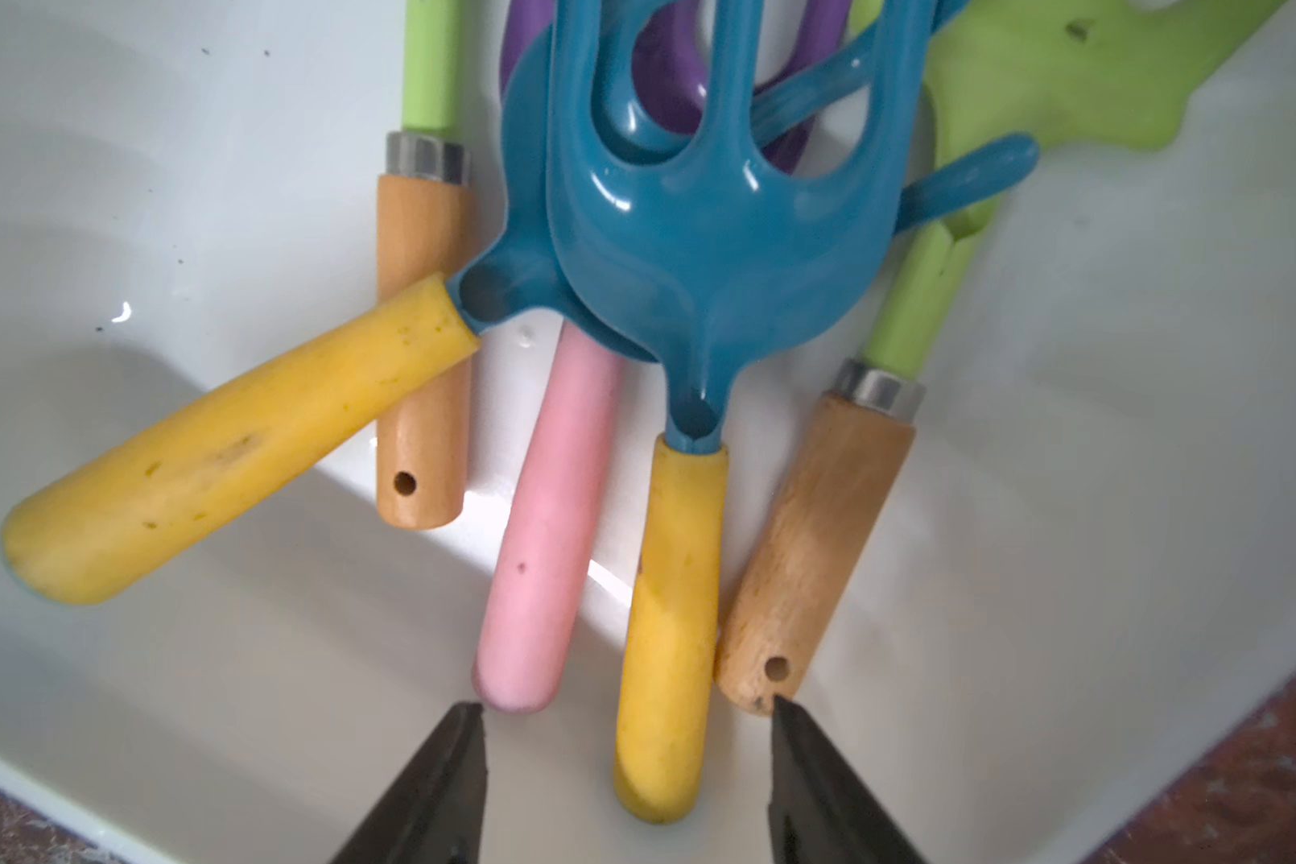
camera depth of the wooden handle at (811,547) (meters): 0.129
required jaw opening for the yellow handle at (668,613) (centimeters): 2.2
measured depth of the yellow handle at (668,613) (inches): 5.1
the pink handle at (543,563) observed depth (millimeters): 136
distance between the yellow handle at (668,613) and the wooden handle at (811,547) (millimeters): 37
